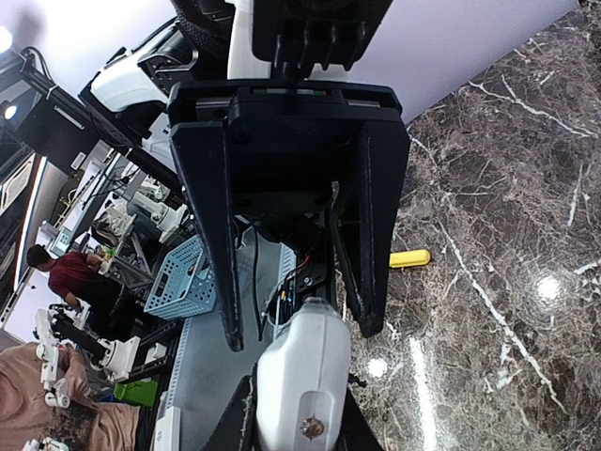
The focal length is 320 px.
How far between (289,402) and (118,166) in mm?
924

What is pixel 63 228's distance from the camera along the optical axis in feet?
9.691

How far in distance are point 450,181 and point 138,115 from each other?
44.7 centimetres

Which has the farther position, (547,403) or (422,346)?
(422,346)

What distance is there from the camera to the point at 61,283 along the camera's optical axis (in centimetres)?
203.4

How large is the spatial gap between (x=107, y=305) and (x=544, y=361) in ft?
9.322

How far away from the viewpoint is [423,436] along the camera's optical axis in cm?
5.8

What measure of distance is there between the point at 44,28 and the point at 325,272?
77.4 centimetres

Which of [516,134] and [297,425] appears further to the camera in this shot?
[516,134]

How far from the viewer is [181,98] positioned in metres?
0.119

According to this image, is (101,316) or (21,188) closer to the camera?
(101,316)

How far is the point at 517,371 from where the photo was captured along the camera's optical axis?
223 millimetres

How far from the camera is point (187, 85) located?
0.393 ft

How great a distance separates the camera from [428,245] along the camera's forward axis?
1.276ft

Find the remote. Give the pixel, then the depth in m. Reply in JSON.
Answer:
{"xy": [300, 376], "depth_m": 0.064}

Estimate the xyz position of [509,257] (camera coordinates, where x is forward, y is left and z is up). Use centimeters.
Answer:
(29.2, -23.5, -3.4)

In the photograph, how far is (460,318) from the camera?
301 mm

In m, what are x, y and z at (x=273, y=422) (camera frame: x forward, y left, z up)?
(0.062, 0.004, -0.043)
